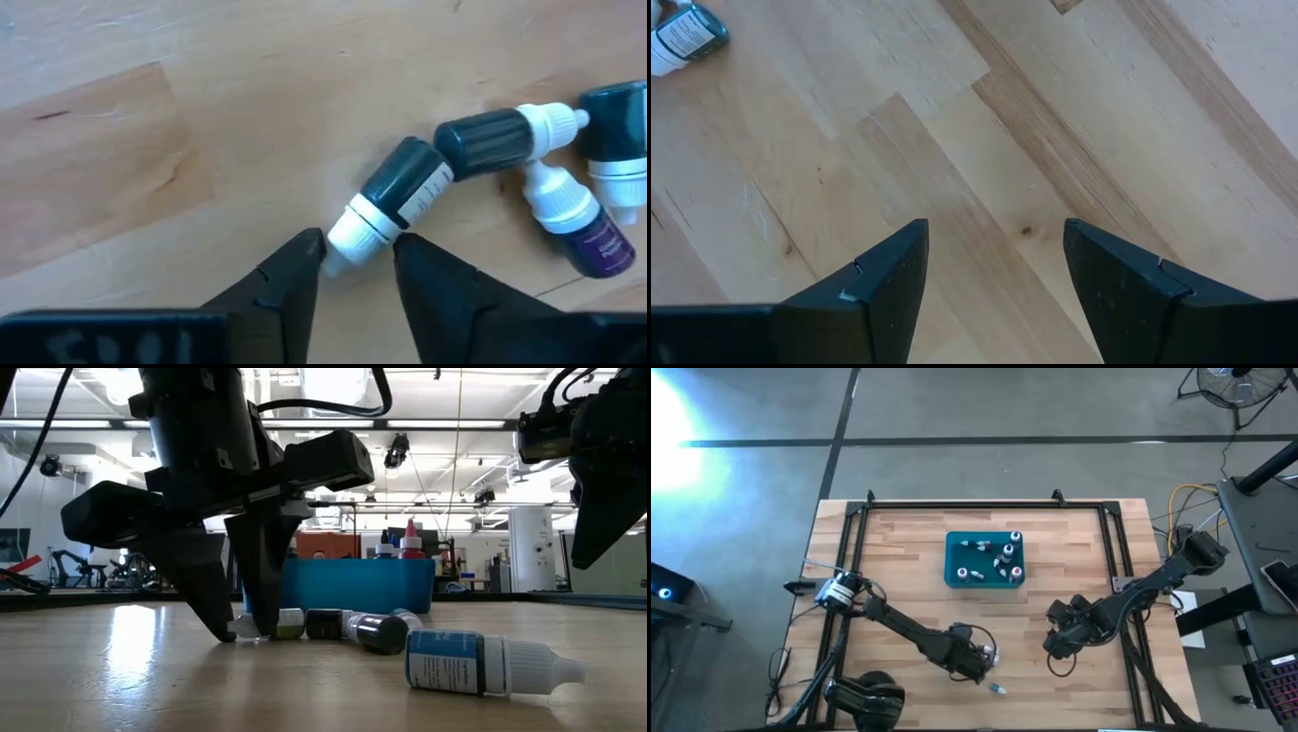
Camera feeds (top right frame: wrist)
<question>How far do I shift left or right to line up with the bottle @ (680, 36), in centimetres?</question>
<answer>left by 15.0 cm</answer>
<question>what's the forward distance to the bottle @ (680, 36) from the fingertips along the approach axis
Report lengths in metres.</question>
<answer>0.075 m</answer>
